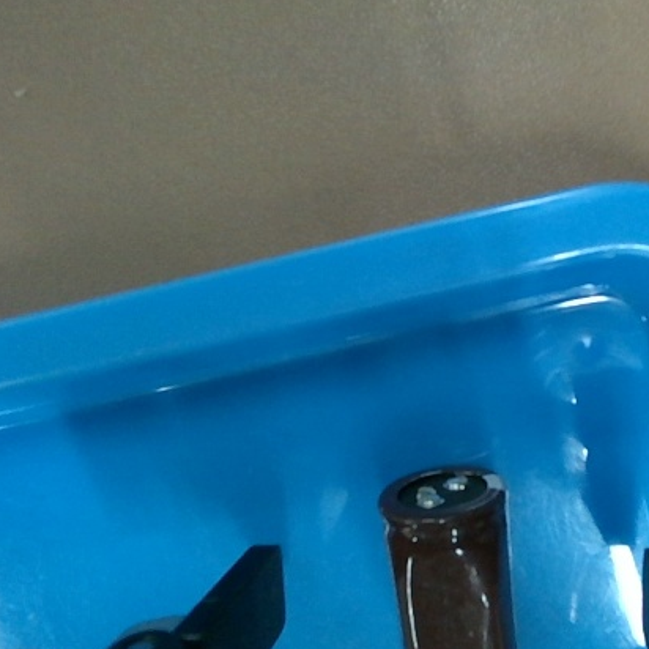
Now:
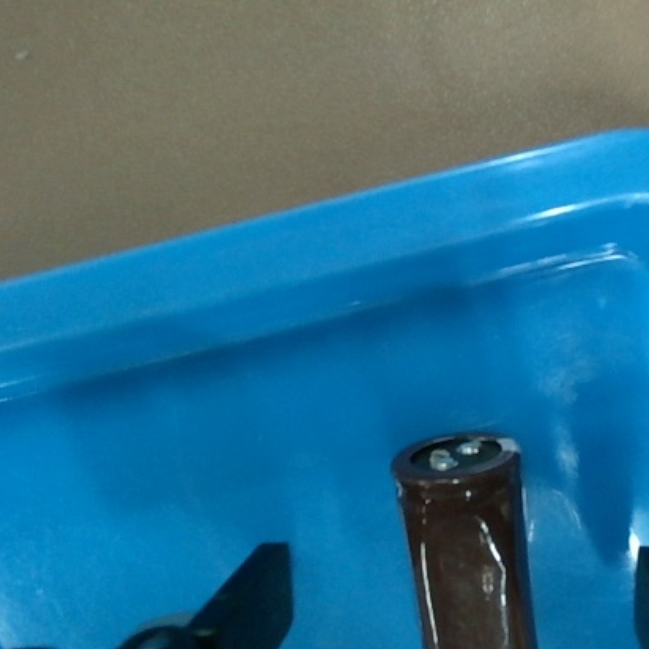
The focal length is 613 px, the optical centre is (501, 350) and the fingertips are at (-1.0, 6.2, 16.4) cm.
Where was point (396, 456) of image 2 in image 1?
[385, 489]
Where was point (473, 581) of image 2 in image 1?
[457, 618]
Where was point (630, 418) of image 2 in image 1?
[617, 447]
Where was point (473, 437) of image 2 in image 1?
[460, 471]
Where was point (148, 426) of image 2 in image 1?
[151, 448]
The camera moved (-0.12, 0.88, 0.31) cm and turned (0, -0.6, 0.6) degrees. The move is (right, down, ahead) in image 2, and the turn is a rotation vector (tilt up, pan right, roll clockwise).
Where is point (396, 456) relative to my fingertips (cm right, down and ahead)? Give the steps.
In image 1: (385, 489)
Lens distortion: small
Without the rotation = (385, 489) rotated by (0, 0.6, -0.6) degrees = (393, 490)
Shift in y = 490 − 456 = 34 px
Pixels from centre = 490 − 350 = 140 px
Depth = (focal length × move down − pixels from centre × move ahead) ÷ shift = (613 × 0.88 − 140 × 0.31) ÷ 34 = (539.44 − 43.4) ÷ 34 = 496.04 ÷ 34 = 14.6 cm
Right of the camera = (x − centre x) × depth ÷ focal length = (396 − 501) × 14.6 ÷ 613 = -2.5 cm
Down from the camera = (y − centre y) × depth ÷ focal length = (456 − 350) × 14.6 ÷ 613 = 2.5 cm
Offset = (right, down, depth) − fingertips = (-2.5, 2.5, 14.6) − (-1.0, 6.2, 16.4) = (-1.5, -3.7, -1.8) cm
Between the fingers? no
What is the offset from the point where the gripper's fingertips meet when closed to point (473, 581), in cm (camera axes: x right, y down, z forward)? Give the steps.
In image 1: (457, 618)
Lens distortion: small
Without the rotation = (457, 618) rotated by (0, 0.6, -0.6) degrees = (466, 618)
Shift in y = 618 − 581 = 37 px
Pixels from centre = 618 − 350 = 268 px
Depth = (focal length × move down − pixels from centre × move ahead) ÷ shift = (613 × 0.88 − 268 × 0.31) ÷ 37 = (539.44 − 83.08) ÷ 37 = 456.36 ÷ 37 = 12.3 cm
Right of the camera = (x − centre x) × depth ÷ focal length = (473 − 501) × 12.3 ÷ 613 = -0.6 cm
Down from the camera = (y − centre y) × depth ÷ focal length = (581 − 350) × 12.3 ÷ 613 = 4.6 cm
Offset = (right, down, depth) − fingertips = (-0.6, 4.6, 12.3) − (-1.0, 6.2, 16.4) = (0.4, -1.6, -4.1) cm
Between the fingers? no
